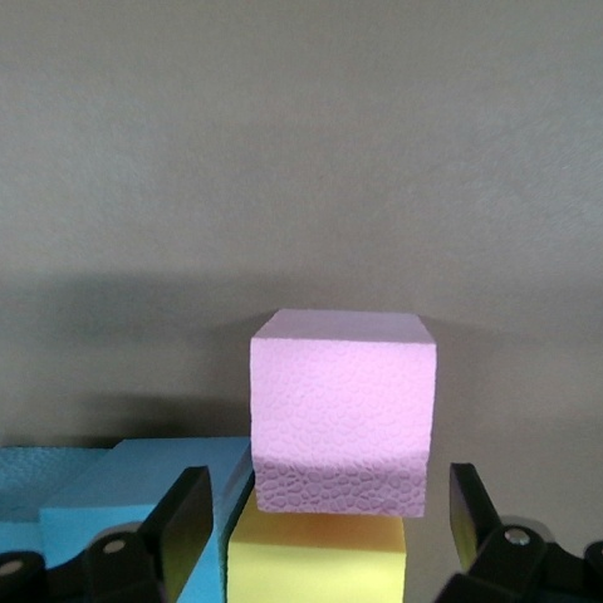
Operator: Assuming the lens faces north, is the light blue block at [117, 493] east or west of the pink block at [341, 380]?
a. east
b. west
Robot: b.
Operator: A point one quarter of the way from the pink block at [341, 380] toward the light blue block at [117, 493] lies on which side of the pink block at [341, 380], left or right?
a. right
b. left
Robot: b.
